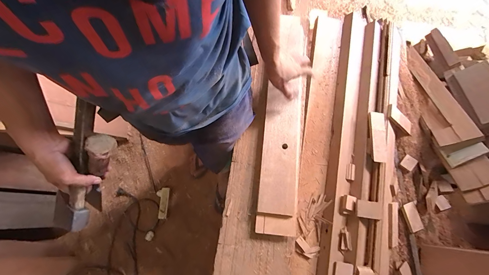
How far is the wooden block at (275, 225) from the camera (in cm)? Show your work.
Edges: (255, 224), (296, 226)
Real span ≈ 10.7 cm
Apparent span = √((296 − 255)² + (226 − 224)²) = 41 px
Focal length ≈ 240 px
Depth = focal length × real span / apparent span = 240 × 10.7 / 41 = 62.6 cm
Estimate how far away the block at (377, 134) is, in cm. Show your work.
Edges: (377, 112), (378, 162)
Real span ≈ 15.4 cm
Apparent span = √((378 − 377)² + (162 − 112)²) = 50 px
Depth = focal length × real span / apparent span = 240 × 15.4 / 50 = 73.9 cm
